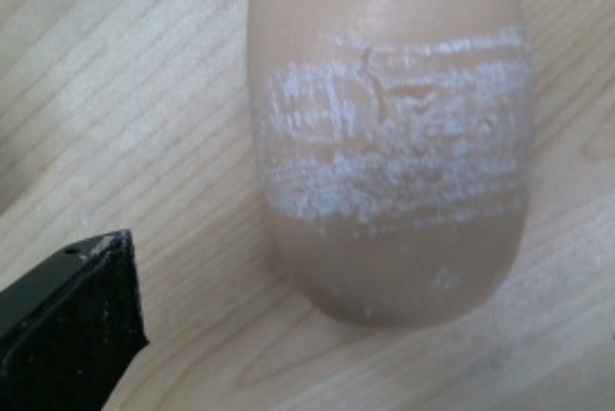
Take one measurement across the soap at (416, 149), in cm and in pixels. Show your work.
Actual span ≈ 5.4 cm
Edge pixels: (256, 149), (530, 149)
Apparent span = 530 - 256 = 274 px
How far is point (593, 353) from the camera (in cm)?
13.0
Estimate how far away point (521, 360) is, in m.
0.132
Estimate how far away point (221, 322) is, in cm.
13.4
